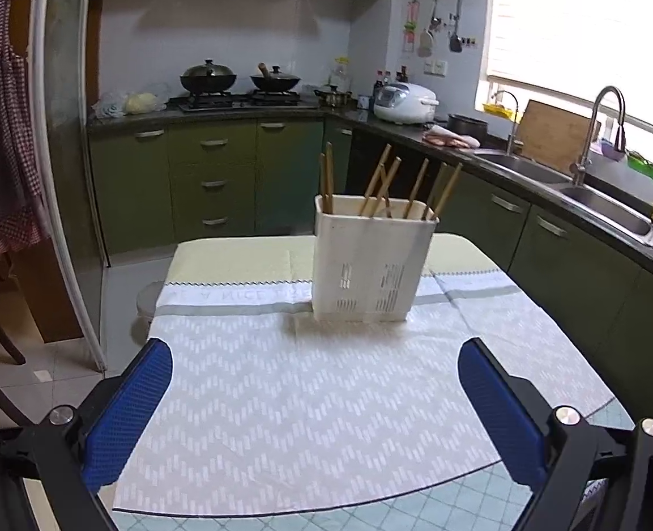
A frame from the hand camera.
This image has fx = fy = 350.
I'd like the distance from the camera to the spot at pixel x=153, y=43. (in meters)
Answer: 1.60 metres.
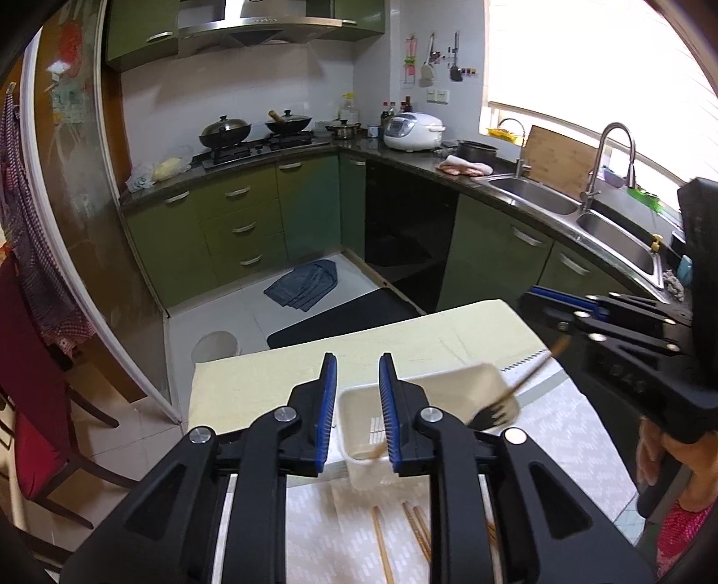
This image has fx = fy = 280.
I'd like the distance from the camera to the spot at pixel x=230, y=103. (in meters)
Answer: 1.39 metres.
